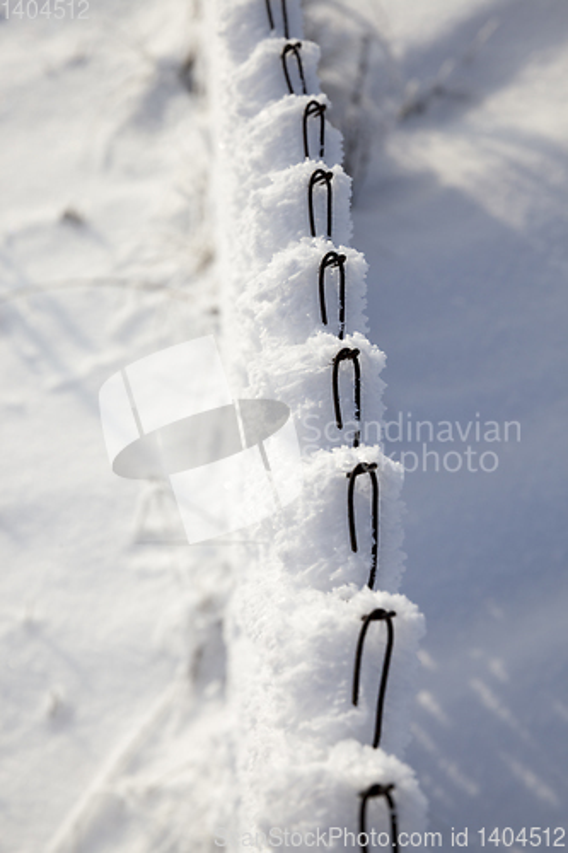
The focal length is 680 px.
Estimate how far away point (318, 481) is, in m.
0.313
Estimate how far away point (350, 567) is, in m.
0.304
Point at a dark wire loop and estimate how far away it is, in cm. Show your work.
Position in the image: (386, 664)
Edge pixels: (374, 748), (377, 608)
Size in the image = √((377 - 374)² + (748 - 608)²) = 140 px
Real size ≈ 5.5 cm
Distance from the camera = focal length × real size / size in the image = 680 × 5.5 / 140 = 26.7 cm
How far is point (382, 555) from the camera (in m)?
0.314
